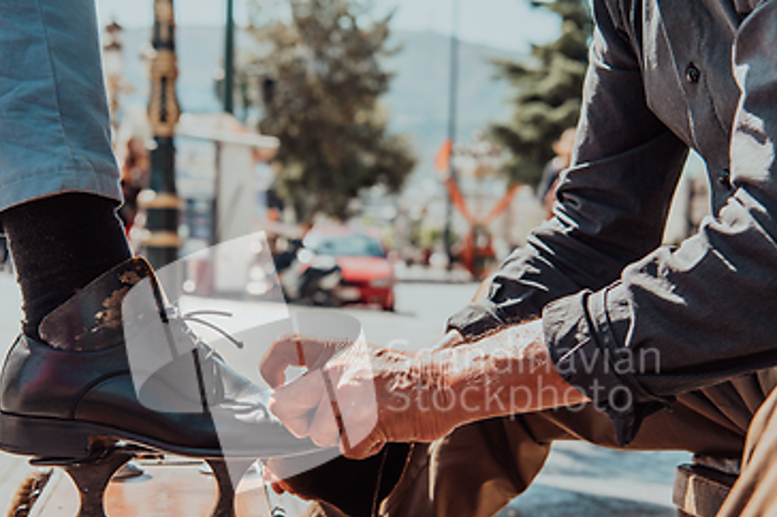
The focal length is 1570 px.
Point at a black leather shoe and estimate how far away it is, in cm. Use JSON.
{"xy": [118, 396], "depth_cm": 131.3}
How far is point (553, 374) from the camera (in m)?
1.201
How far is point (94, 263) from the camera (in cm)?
135.2
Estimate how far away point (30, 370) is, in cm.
132.9
